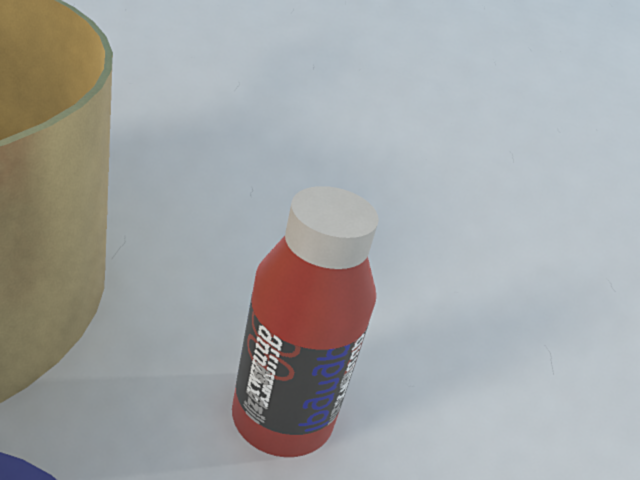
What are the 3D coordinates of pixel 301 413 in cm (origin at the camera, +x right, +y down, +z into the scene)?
(-0.7, 6.6, 24.3)

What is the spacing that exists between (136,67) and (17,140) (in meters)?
0.354

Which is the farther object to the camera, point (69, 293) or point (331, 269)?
point (69, 293)

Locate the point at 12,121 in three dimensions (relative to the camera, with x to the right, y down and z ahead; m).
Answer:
(-0.167, -0.064, 0.346)

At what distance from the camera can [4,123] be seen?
0.349 metres

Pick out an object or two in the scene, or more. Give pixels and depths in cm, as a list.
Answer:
- bottle [306,323]: 21.6 cm

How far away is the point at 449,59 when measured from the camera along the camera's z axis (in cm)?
70.2

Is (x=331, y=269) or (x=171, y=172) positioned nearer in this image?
(x=331, y=269)

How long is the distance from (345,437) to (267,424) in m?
0.041

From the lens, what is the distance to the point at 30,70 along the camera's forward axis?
32.5 centimetres

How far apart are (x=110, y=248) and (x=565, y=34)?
76.7 centimetres

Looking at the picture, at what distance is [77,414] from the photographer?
0.256 m

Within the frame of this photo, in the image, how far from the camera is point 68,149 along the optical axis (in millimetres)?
223

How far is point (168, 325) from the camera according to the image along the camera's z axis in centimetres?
30.5

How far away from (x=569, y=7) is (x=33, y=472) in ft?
3.508

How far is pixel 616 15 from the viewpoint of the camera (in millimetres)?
1050

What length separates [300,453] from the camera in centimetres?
26.0

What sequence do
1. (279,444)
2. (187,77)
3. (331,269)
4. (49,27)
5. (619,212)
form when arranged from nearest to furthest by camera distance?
1. (331,269)
2. (279,444)
3. (49,27)
4. (619,212)
5. (187,77)
